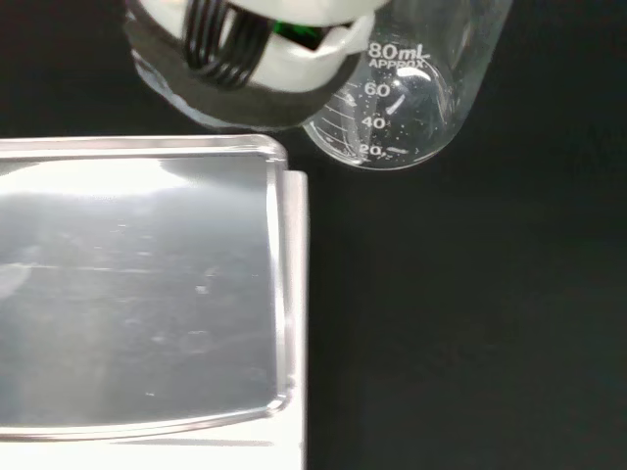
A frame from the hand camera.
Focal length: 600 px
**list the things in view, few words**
metal-topped platform, graduated clear glass container, white and dark gripper part

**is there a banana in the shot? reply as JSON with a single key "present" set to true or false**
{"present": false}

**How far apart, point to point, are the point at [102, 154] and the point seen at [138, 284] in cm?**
Best guess: 8.5 centimeters.

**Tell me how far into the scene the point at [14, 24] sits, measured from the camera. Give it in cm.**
41.5 centimeters, roughly.

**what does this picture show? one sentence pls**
A top-down wrist camera view of a black surface with a shiny metal-topped white device on the left, a clear graduated glass container at the top, and part of a white gripper with black ridges beside it.

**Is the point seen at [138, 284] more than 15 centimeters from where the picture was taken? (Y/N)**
Y.

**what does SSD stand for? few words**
solid-state drive

